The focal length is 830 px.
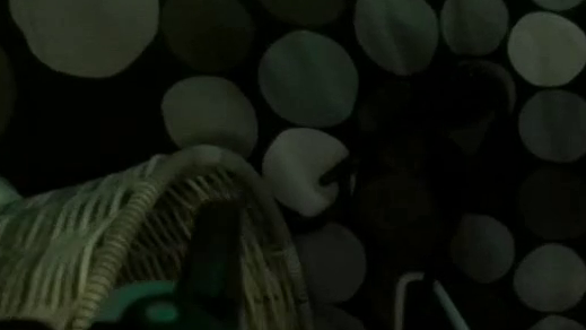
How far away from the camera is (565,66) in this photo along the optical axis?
17.48 inches

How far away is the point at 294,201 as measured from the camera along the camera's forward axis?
466 mm

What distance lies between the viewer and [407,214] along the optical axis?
463 mm

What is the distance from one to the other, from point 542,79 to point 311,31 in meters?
0.128

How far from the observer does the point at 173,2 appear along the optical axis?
457mm

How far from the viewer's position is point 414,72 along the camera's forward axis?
453 mm

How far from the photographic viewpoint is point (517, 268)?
0.458m

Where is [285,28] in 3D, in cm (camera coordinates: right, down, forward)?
(-0.4, -7.5, 45.6)

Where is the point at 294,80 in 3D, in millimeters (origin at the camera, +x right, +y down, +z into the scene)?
(1, -47, 455)

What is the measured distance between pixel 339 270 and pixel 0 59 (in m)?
0.224

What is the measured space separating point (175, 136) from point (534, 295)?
8.56 inches

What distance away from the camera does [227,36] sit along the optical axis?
1.496ft

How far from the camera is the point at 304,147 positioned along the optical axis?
0.458 meters

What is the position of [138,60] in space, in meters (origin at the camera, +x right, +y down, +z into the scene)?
(-0.086, -0.058, 0.459)

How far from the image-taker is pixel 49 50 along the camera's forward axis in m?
0.462

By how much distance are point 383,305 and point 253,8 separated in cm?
18.3
